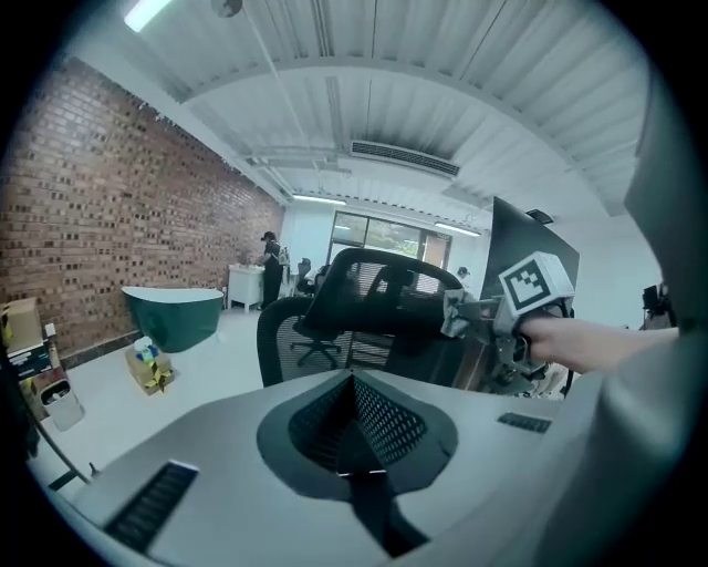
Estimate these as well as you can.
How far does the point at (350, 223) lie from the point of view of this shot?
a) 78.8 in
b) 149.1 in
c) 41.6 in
b
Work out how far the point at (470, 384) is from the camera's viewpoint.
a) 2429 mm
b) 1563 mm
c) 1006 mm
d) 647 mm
c
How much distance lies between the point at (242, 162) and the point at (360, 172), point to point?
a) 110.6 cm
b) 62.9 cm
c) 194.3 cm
c
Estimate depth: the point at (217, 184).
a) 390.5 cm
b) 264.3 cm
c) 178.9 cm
c
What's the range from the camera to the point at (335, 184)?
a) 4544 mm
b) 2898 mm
b
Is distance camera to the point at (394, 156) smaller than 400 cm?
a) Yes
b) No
a
